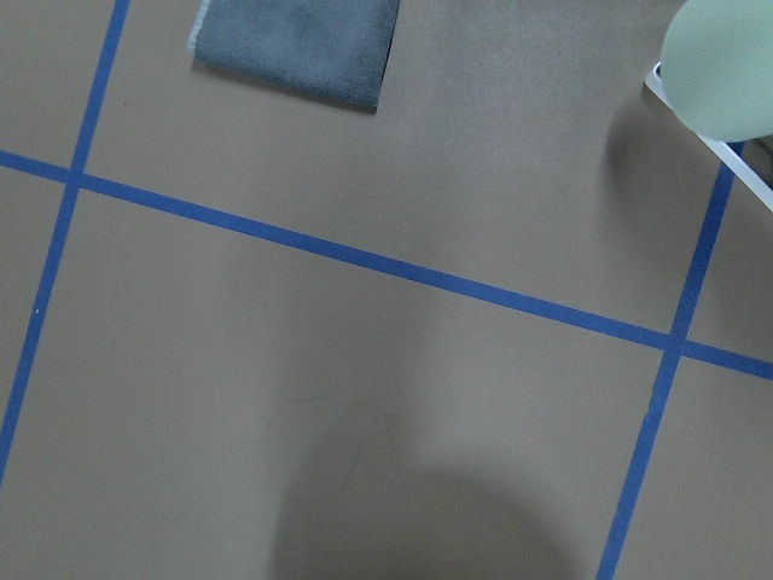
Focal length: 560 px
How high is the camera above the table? 35.1 centimeters.
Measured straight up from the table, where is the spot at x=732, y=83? 9.5 centimeters.
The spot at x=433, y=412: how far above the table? 0.0 centimeters.
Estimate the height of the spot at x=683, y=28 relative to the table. 7.5 centimeters.
